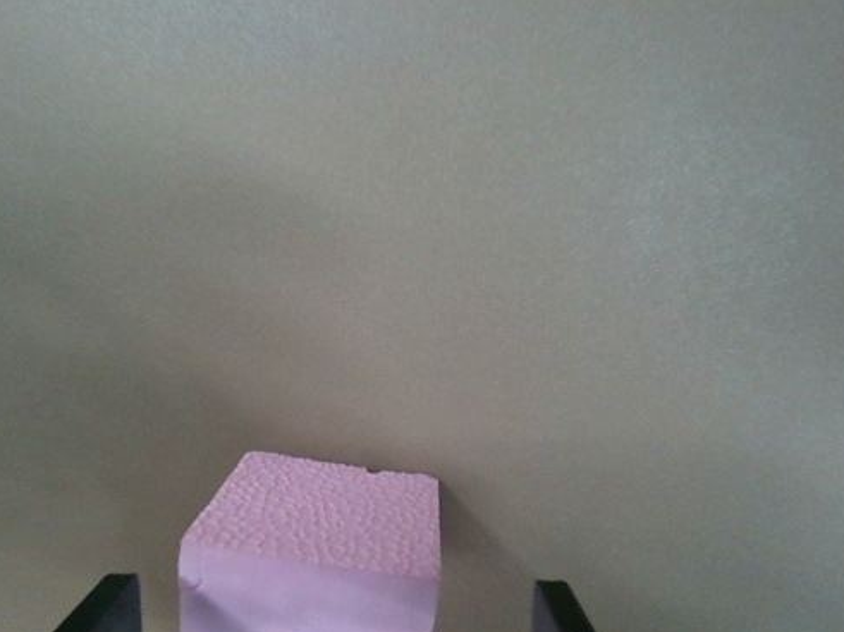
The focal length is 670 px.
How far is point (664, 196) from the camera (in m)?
0.180
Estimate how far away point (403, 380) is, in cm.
19.6
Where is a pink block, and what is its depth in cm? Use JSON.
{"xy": [311, 559], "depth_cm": 14.6}
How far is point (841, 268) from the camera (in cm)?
18.1
